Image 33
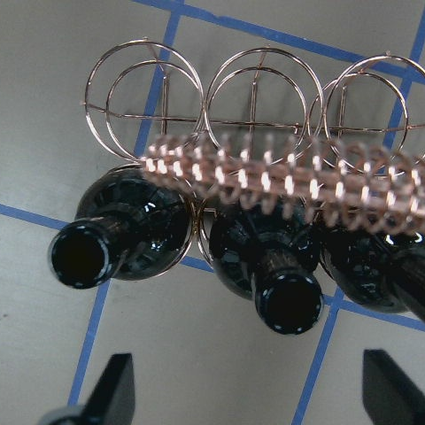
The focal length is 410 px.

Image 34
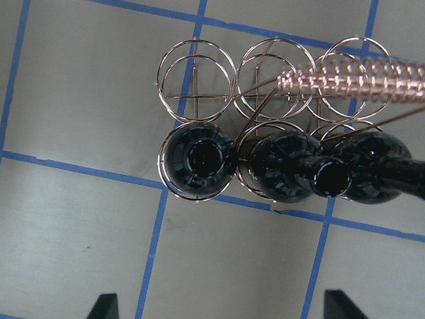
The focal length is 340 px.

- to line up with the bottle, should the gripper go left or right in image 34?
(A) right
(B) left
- (A) right
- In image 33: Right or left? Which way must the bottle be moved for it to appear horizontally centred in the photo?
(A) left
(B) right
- (B) right
